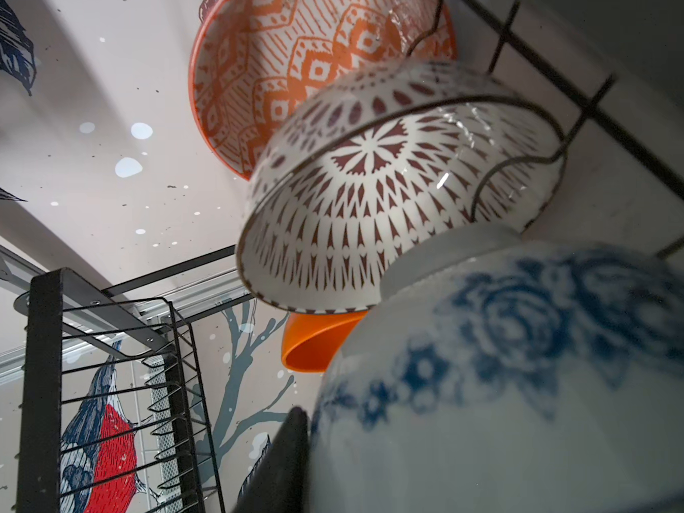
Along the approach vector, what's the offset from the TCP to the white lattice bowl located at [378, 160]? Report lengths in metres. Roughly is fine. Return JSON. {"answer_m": 0.09}
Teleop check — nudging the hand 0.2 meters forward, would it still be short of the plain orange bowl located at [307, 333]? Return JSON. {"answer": false}
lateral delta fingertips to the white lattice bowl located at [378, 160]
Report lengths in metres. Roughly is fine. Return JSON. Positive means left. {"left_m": -0.01}
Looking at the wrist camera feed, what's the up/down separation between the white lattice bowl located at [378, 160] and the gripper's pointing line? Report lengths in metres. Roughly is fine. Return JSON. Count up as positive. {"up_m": 0.04}
